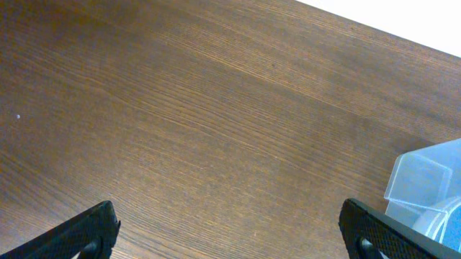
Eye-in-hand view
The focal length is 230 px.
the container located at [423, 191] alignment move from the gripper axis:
0.25 m right and 0.13 m down
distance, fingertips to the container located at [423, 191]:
0.33 m
